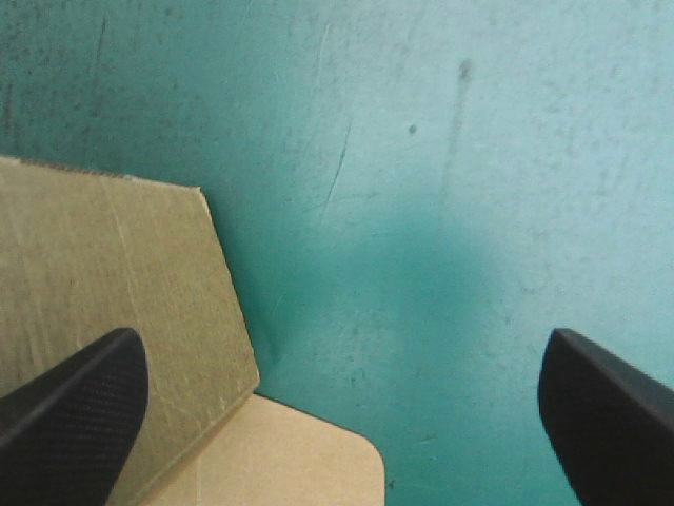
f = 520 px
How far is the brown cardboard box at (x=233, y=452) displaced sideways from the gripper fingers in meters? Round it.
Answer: left by 0.06 m
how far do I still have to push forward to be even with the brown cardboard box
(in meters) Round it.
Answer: about 0.11 m
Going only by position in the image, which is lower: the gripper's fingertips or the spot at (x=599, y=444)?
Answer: the spot at (x=599, y=444)
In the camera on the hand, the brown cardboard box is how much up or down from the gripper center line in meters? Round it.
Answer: down by 0.14 m
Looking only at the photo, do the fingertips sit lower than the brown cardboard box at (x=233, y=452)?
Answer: no
